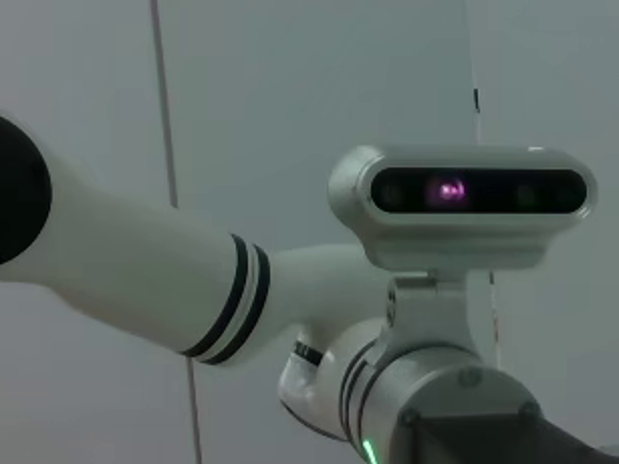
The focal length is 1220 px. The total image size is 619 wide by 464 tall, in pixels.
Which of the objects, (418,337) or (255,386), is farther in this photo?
(255,386)

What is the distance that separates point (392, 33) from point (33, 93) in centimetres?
48.2

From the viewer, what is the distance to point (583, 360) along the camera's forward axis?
1.449 metres

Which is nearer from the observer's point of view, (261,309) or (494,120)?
(261,309)

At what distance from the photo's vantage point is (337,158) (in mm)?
1543

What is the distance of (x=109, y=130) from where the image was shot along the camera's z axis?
161.9 cm

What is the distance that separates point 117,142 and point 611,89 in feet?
2.096

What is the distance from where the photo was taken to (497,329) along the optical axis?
1.481 meters

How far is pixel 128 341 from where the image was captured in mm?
1571

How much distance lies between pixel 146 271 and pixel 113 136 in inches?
44.03

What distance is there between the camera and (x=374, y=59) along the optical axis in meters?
1.528

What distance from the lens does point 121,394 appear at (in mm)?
1574

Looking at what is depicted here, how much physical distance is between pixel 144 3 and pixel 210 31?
97 mm

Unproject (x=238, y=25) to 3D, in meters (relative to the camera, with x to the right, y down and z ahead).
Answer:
(-0.090, -0.266, 1.579)

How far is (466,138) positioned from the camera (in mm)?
1493

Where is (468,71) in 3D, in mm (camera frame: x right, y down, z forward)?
(196, -198, 1490)

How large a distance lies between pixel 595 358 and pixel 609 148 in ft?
0.826

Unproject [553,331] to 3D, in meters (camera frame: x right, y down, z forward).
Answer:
(0.295, 0.121, 1.460)

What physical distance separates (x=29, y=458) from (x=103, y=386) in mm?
134

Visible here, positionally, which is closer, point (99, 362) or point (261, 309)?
point (261, 309)

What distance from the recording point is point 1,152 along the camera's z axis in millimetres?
475
